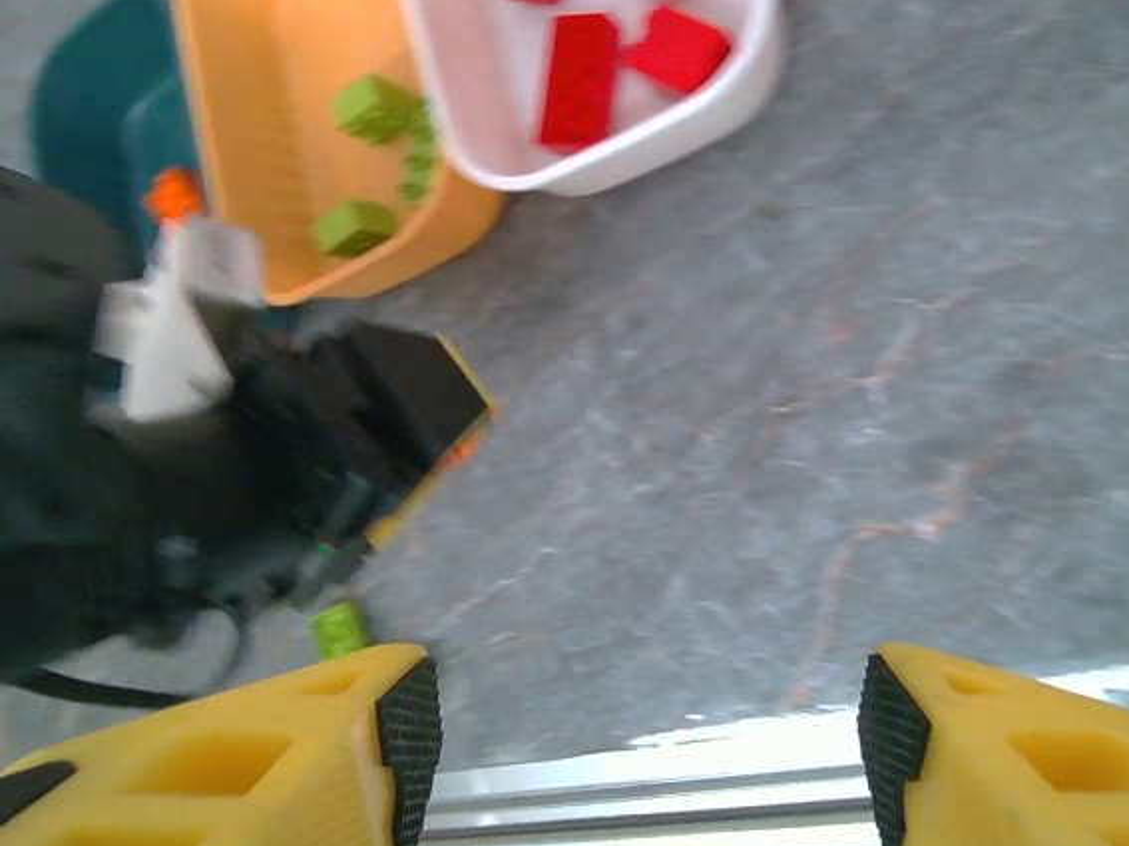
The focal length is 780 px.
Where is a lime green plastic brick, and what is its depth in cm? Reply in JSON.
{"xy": [379, 112], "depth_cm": 42.3}
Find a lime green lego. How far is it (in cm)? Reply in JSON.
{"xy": [355, 227], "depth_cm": 42.3}
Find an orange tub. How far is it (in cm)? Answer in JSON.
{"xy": [285, 2], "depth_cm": 48.8}
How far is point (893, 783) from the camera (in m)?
0.083
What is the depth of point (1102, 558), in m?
0.298
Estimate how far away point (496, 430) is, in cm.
42.3
